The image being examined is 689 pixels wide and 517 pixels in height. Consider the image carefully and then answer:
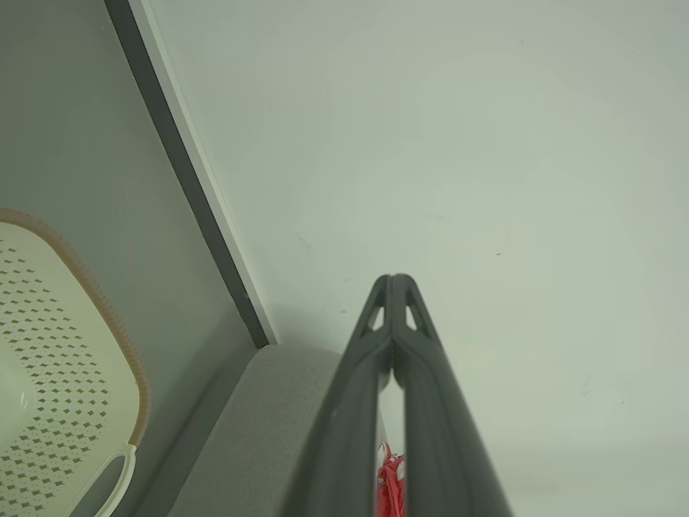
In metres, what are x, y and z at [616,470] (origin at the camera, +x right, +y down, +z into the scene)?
(0.816, 0.642, 0.897)

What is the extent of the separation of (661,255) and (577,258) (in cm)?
15.6

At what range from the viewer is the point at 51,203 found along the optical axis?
0.480 m

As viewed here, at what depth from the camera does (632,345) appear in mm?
673

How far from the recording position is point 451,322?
732mm

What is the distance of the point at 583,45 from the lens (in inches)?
17.62

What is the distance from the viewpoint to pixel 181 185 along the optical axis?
0.691 m

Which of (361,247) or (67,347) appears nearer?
(67,347)

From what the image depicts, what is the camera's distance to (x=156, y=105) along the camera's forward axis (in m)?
0.614

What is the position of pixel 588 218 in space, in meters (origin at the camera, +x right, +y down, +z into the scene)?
(0.431, -0.072, 0.565)

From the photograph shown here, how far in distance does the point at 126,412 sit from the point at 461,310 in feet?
1.917

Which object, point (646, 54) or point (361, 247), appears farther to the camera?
point (361, 247)

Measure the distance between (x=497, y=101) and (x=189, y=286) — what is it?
63.6 cm

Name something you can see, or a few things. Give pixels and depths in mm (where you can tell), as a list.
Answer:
- basket (72, 326): 382 mm
- seat (259, 431): 600 mm
- red clothing (390, 481)

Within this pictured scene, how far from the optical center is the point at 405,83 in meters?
0.523

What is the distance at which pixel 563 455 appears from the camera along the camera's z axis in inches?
35.48

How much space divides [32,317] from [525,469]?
1.206m

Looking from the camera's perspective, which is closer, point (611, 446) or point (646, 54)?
point (646, 54)
